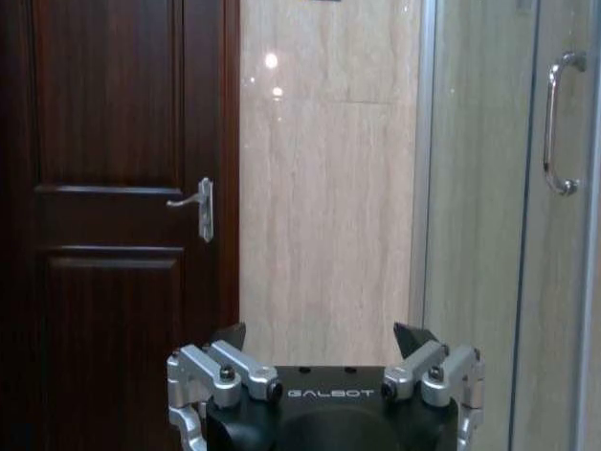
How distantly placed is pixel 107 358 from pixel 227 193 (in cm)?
57.3

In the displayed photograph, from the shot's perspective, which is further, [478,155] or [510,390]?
[478,155]

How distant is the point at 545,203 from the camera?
49.2 centimetres

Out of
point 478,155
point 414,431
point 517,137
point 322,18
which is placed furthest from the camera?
point 322,18

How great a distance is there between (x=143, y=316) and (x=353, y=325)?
2.156 feet

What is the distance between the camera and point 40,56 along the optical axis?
3.009 ft

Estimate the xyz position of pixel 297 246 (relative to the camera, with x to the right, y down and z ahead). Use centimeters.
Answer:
(-0.9, 4.5, 89.5)

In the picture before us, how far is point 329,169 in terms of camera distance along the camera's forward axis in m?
0.889

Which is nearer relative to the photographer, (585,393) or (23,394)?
(585,393)

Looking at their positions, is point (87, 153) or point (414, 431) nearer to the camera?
point (414, 431)

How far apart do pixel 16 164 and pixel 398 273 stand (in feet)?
3.802

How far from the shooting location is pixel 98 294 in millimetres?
966

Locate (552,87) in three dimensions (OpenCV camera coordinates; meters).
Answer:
(0.384, -0.157, 0.465)

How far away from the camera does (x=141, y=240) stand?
0.963m

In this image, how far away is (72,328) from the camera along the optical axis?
0.967 meters

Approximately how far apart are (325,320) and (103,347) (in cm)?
70.3

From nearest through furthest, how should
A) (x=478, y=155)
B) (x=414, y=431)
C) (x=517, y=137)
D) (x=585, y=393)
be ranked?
(x=414, y=431), (x=585, y=393), (x=517, y=137), (x=478, y=155)

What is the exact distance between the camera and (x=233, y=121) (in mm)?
846

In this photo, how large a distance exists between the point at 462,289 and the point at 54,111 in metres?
1.190

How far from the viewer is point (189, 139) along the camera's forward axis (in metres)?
0.953

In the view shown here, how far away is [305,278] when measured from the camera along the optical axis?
0.902 metres

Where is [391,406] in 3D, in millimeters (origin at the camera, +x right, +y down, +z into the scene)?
(36, 54, 122)

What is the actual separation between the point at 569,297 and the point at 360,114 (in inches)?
22.93
